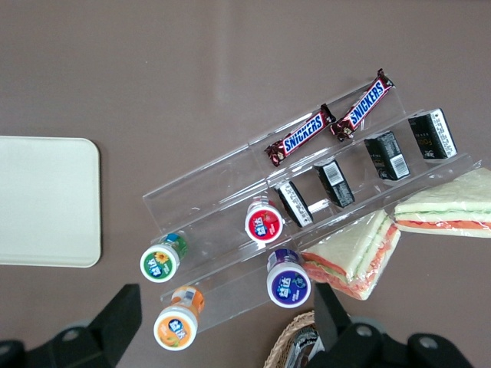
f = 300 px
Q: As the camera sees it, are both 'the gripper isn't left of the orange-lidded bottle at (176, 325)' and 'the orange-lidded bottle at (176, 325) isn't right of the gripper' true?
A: yes
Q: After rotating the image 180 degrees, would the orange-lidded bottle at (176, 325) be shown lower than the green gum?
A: no
